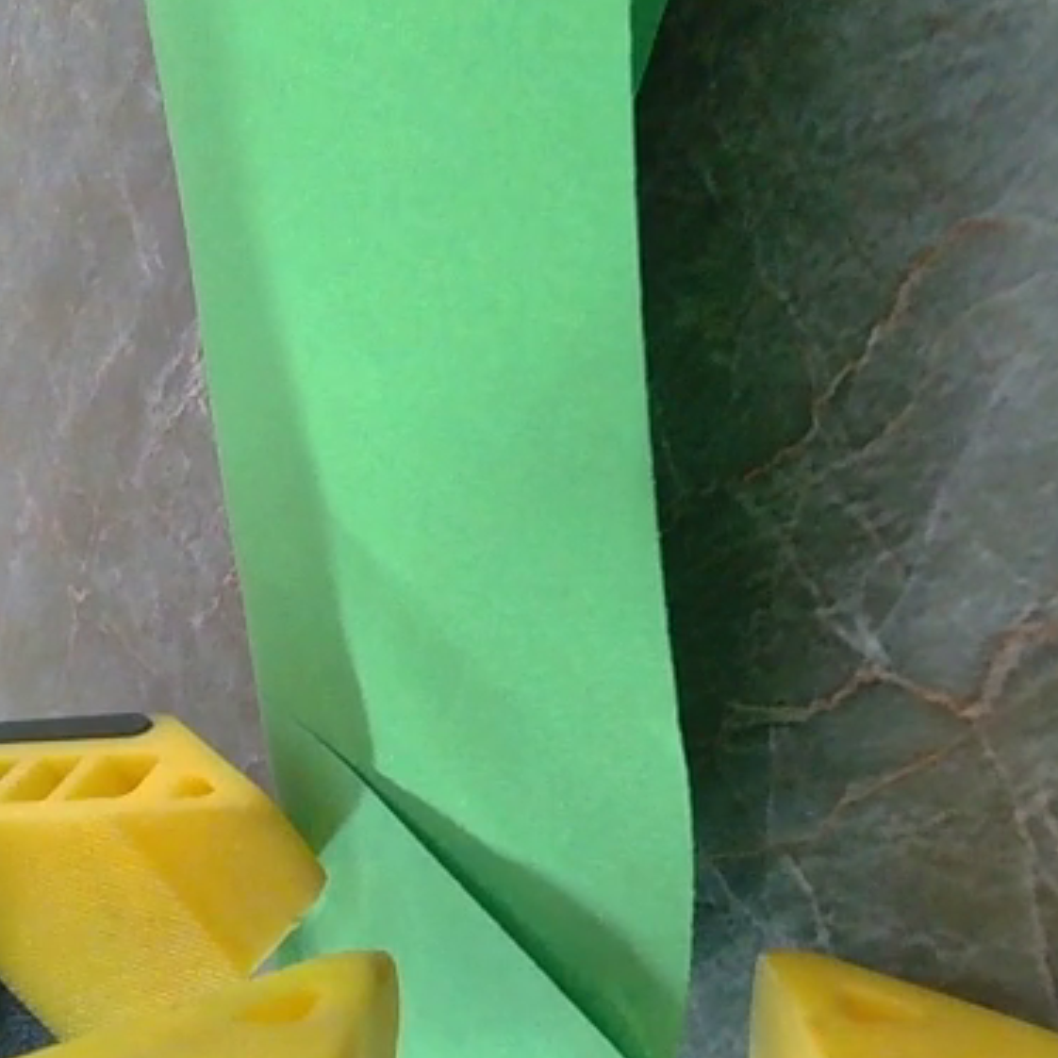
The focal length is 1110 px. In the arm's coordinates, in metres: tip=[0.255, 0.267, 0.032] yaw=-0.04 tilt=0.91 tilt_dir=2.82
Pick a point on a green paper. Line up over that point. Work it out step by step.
Green paper: pixel (502, 816)
Where the gripper would land: (660, 964)
Error right in the picture ~ -0.020 m
Error up in the picture ~ 0.008 m
Picture right, in the arm's axes = (cos(yaw), sin(yaw)) = (cos(-0.04), sin(-0.04)) = (0.999, -0.040)
Picture up, in the arm's axes = (-sin(yaw), cos(yaw)) = (0.040, 0.999)
Move = error right * picture right + error up * picture up = -0.020 * (0.999, -0.040) + 0.008 * (0.040, 0.999) = (-0.020, 0.009) m
Goal = tip + move = (0.255, 0.267) + (-0.020, 0.009) = (0.235, 0.276) m
Distance to move = sqrt((-0.020)**2 + 0.009**2) = 0.022 m
Lined up before the move (within 0.02 m)? 0.022 >= 0.02, so no
